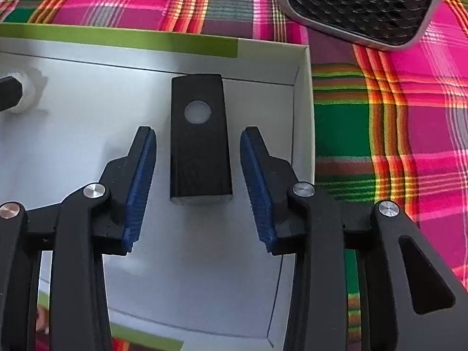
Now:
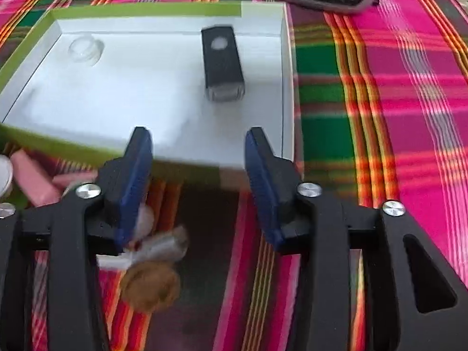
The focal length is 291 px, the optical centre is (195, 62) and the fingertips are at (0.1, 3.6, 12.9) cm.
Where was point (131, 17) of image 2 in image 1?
[77, 43]
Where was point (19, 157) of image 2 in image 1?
out of view
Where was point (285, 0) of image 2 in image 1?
[302, 24]
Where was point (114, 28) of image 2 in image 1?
[57, 54]
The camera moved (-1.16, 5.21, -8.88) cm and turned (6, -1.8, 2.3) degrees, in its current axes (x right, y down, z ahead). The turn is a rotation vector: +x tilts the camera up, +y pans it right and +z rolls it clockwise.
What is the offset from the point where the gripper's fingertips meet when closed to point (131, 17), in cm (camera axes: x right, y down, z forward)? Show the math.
Match in image 1: (77, 43)
Lens distortion: small
Corrected for the turn = (77, 43) rotated by (-6, 1.8, -2.3) degrees = (88, 78)
Parallax in y = 78 − 17 = 61 px
Pixels from centre = 78 − 62 = 16 px
Depth = (focal length × move down − pixels from centre × move ahead) / parallax = (291 × 5.21 − 16 × (-8.88)) / 61 = (1516.11 − (-142.08)) / 61 = 1658.19 / 61 = 27.2 cm
Right of the camera ≈ -6.1 cm
Down from the camera ≈ -4.3 cm
Offset = (right, down, depth) − fingertips = (-6.1, -4.3, 27.2) − (0.1, 3.6, 12.9) = (-6.2, -7.9, 14.3) cm
Would the fingertips close on that exact spot? no
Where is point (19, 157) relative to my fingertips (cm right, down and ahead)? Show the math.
Match in image 1: out of view, so can't triangulate
Depth by eye ≈ 16.8 cm
Right of the camera ≈ -12.3 cm
Down from the camera ≈ 6.6 cm
Offset = (right, down, depth) − fingertips = (-12.3, 6.6, 16.8) − (0.1, 3.6, 12.9) = (-12.4, 3.0, 3.9) cm
Would the fingertips close on that exact spot? no
